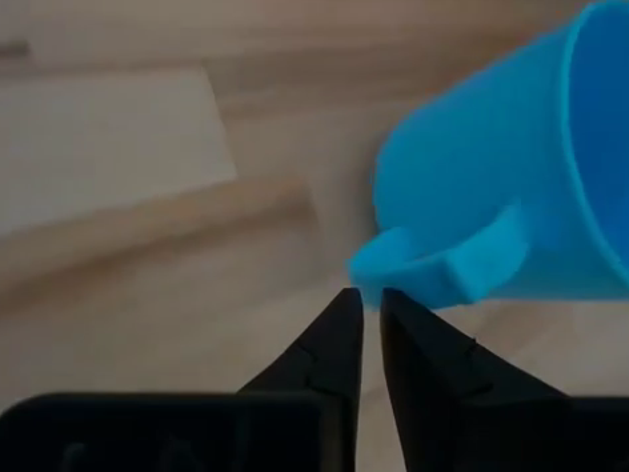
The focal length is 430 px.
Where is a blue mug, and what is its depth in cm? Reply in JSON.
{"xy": [552, 186], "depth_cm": 10.7}
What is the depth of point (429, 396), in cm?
6.7
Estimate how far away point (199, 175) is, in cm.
15.2
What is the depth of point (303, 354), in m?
0.070
